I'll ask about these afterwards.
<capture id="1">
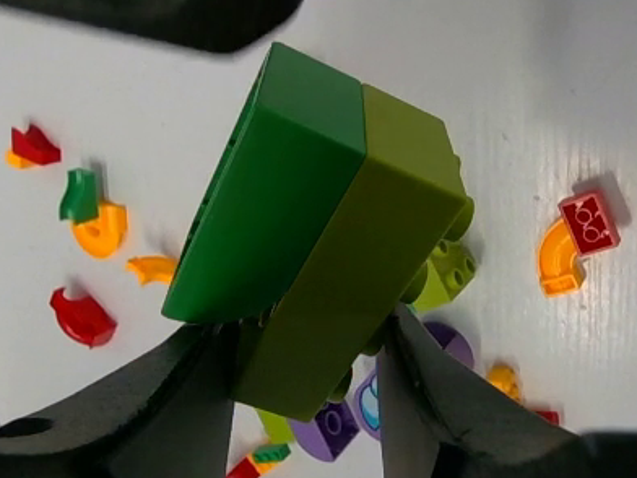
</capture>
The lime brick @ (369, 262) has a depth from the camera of 4.4 in.
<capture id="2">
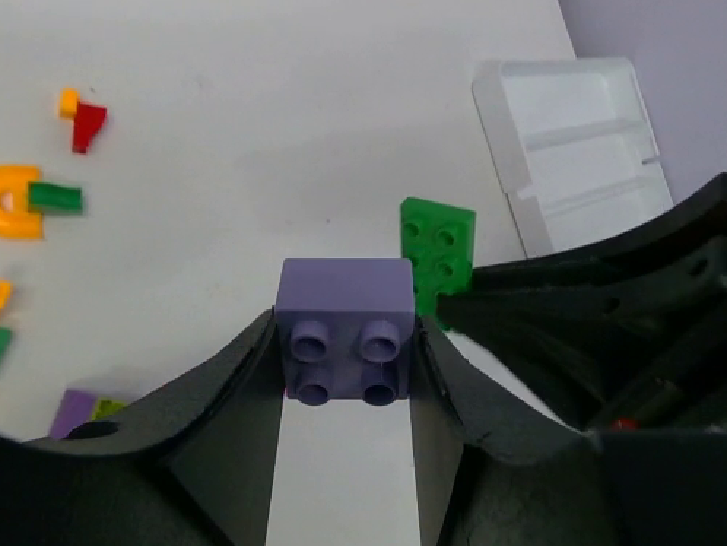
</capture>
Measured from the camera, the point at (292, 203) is 18.8 in away.
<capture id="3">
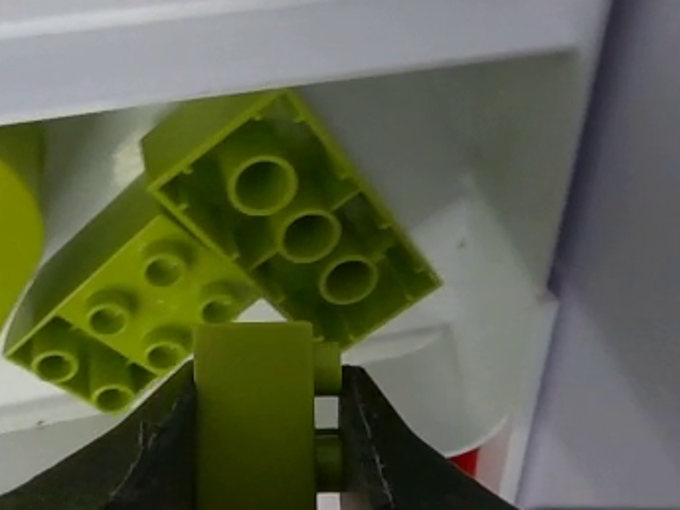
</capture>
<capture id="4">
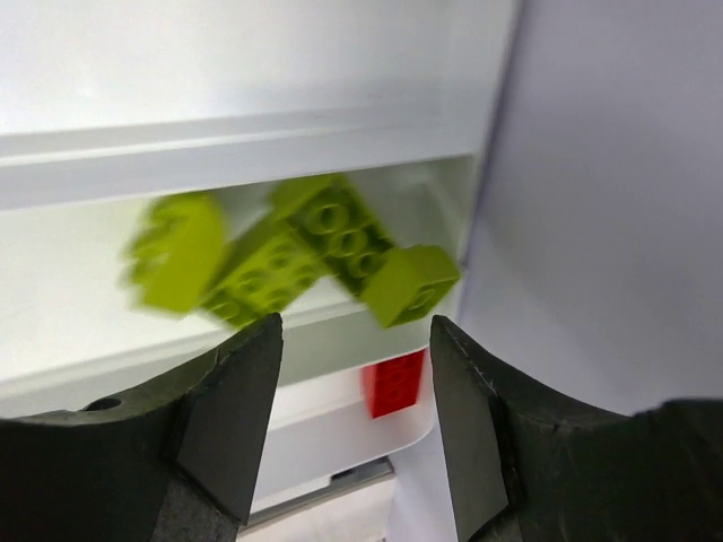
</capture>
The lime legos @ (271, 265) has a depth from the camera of 7.0 in.
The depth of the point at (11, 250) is 6.1 in.
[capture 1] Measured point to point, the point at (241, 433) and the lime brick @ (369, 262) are 13.8 in apart.
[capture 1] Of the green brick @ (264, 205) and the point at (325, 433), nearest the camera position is the green brick @ (264, 205).
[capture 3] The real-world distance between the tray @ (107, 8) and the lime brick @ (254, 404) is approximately 3.0 in.
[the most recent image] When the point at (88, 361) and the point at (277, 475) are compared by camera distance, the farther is the point at (277, 475).
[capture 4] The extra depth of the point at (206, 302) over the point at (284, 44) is 0.9 in.
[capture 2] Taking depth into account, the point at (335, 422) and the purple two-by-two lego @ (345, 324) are 13.9 in apart.
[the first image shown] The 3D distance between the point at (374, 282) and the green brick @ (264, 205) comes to 1.0 in.
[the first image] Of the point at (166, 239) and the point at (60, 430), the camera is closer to the point at (60, 430).
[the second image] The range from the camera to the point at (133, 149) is 16.3 in.
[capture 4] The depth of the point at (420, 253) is 7.5 in.
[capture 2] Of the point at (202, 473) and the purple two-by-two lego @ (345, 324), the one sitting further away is the purple two-by-two lego @ (345, 324).
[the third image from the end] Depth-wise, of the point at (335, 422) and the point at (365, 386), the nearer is the point at (365, 386).
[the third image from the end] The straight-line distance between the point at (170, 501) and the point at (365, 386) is 3.0 in.
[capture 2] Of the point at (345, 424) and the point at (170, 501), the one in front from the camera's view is the point at (170, 501).
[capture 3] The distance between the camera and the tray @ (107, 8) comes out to 5.6 in.
